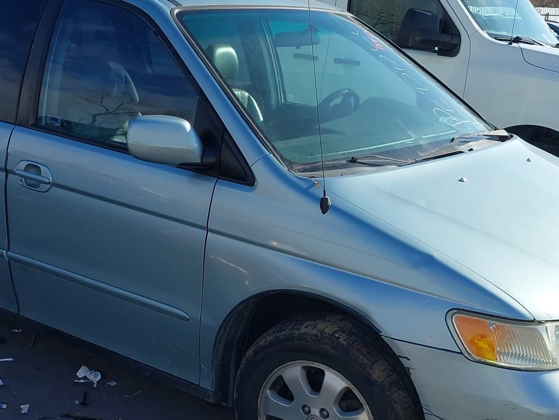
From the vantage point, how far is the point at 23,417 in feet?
12.7

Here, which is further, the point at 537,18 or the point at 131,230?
the point at 537,18

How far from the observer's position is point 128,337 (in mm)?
3725

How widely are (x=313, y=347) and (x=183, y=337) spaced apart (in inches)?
26.3

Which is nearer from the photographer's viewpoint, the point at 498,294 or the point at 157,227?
the point at 498,294

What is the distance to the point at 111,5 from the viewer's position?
12.7 ft

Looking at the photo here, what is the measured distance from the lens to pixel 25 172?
3915 mm

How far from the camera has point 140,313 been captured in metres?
3.63

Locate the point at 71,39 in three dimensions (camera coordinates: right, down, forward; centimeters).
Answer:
(-97, -79, 396)

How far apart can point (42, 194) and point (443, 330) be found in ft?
6.54

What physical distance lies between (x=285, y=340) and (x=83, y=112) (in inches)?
57.7

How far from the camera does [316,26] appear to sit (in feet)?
14.0

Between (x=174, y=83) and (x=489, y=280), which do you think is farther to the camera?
(x=174, y=83)

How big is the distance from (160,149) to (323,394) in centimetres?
113

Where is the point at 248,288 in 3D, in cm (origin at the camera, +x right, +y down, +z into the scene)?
(-12, 30, 325)

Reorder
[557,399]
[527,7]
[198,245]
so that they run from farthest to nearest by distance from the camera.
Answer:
[527,7]
[198,245]
[557,399]

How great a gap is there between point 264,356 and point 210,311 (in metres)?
0.30

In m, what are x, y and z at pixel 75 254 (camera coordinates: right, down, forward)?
(-0.92, 0.20, 3.81)

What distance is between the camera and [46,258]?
3930 millimetres

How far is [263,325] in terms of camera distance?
354cm

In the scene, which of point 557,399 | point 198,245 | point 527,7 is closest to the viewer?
point 557,399

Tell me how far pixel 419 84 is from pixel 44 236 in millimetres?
2005

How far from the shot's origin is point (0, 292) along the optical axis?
4.23 metres
